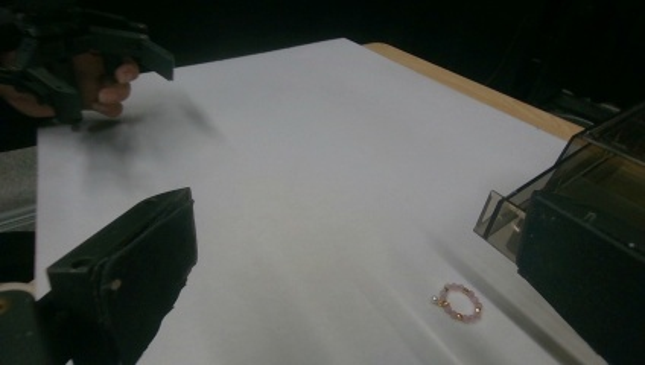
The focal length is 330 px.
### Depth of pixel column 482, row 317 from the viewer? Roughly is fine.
Its depth is about 21 centimeters.

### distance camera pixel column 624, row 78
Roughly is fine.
It's about 160 centimeters away.

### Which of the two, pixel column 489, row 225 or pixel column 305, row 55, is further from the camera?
It's pixel column 305, row 55.

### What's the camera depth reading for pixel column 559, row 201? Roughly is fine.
Roughly 8 centimeters.

